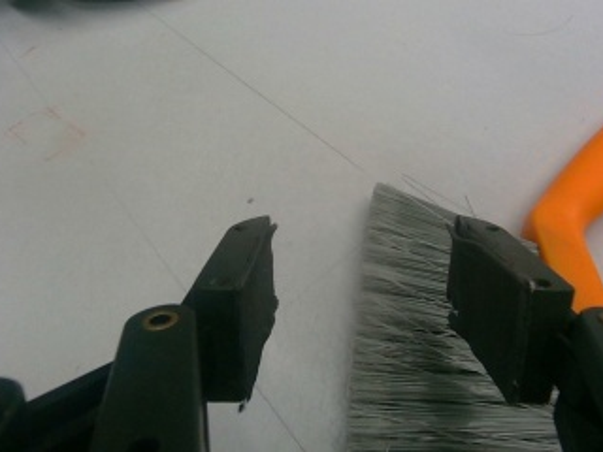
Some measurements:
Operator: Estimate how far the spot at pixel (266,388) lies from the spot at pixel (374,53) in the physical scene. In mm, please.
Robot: 192
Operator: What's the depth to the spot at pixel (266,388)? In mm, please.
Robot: 138
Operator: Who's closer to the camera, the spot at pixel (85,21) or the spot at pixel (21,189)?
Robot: spot at pixel (21,189)
